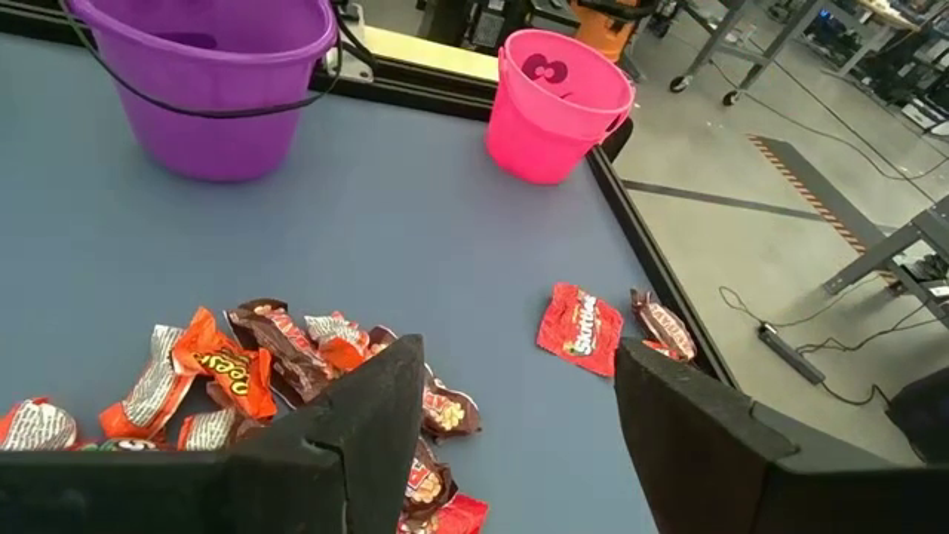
Input: If you nudge a selection box from the red packet at (582, 325) to the orange wrapper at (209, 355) on this image using arrow keys, do you press right or left?
Output: Left
Input: Would pushing the red packet at (582, 325) to the left, as seen from the camera, move it toward the orange wrapper?
Output: Yes
Input: Consider two claims. First: the red packet at (582, 325) is farther from the lens than the orange wrapper. Second: the orange wrapper is farther from the lens than the red packet at (582, 325). Which one is wrong, the second claim or the first claim?
Output: The second claim
Input: By the rule that equal-sized things look smaller with distance, which of two equal-sized objects at these positions would seem largest, the orange wrapper or the red packet at (582, 325)?
Output: The orange wrapper
